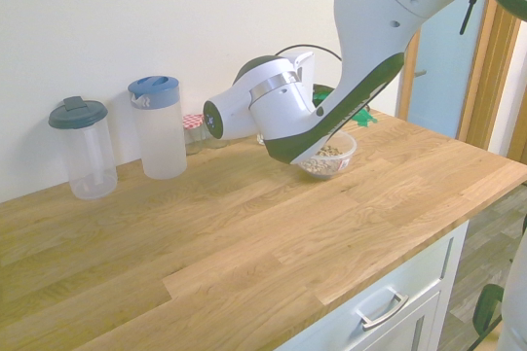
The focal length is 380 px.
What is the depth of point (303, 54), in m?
0.75
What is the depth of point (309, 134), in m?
0.56
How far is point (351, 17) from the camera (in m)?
0.45
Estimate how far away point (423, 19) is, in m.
0.44
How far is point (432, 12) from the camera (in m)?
0.43
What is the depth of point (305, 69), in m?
0.77
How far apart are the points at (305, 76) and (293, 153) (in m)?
0.24
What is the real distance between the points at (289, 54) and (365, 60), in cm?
29.6
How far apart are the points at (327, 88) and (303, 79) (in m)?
0.10
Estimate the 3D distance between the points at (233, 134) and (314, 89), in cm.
25.3
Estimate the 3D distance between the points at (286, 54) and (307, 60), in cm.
4.4
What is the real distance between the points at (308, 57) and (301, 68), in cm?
2.6
